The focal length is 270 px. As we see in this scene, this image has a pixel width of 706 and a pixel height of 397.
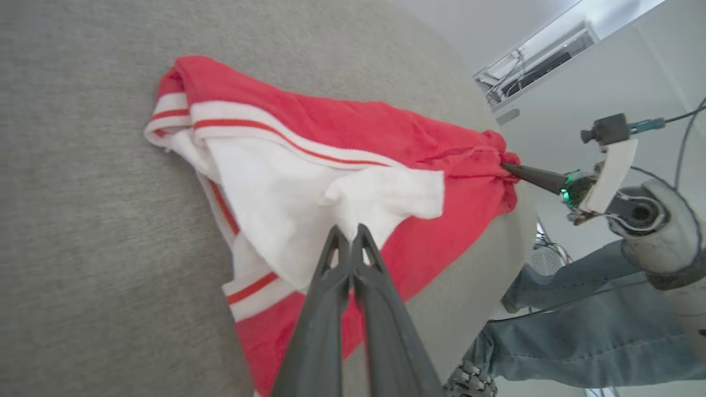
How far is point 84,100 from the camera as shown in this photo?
0.121m

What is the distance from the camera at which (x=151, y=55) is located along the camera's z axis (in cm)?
14.7

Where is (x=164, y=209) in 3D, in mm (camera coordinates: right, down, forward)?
(-87, 9, 125)

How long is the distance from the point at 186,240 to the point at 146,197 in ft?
0.087

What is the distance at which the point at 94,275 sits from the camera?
0.104m

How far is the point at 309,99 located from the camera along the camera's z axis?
19.2 centimetres

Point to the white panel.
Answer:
(309,193)

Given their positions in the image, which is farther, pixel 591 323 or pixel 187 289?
pixel 591 323

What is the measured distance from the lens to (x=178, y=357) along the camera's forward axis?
111 mm

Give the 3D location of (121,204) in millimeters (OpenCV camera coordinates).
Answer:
(-100, 7, 116)

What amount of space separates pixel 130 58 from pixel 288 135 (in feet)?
0.297

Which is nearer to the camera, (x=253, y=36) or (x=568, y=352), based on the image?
(x=253, y=36)

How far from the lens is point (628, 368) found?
571 millimetres

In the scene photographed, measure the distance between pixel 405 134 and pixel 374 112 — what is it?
0.041 meters

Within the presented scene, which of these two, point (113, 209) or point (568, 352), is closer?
point (113, 209)

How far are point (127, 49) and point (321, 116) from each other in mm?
114

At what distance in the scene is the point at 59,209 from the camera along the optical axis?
0.341 ft

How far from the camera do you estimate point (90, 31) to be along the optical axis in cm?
13.3
